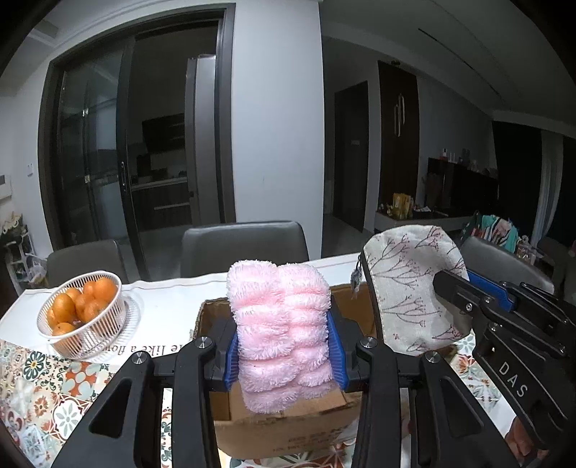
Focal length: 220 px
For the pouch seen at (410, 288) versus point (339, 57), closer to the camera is the pouch seen at (410, 288).
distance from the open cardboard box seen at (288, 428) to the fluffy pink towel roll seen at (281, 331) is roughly 10 centimeters
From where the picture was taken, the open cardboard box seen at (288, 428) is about 11 centimeters away.
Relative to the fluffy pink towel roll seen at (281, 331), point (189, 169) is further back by 129 centimeters.
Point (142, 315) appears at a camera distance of 40 centimeters.
